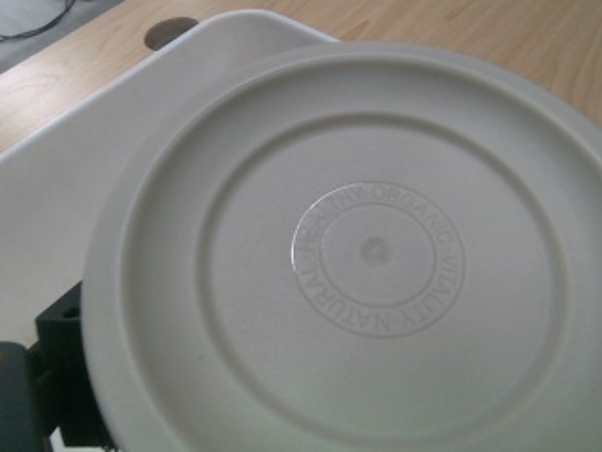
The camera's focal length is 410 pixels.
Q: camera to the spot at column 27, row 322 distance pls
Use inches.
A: 7.3 inches
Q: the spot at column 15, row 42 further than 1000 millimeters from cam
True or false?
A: true
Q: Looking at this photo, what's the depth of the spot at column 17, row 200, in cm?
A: 16.1 centimeters
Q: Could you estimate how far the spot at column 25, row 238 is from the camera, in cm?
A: 16.9 centimeters
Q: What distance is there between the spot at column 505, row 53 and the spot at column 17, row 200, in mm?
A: 311 millimeters
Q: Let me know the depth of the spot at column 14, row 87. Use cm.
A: 33.9 centimeters
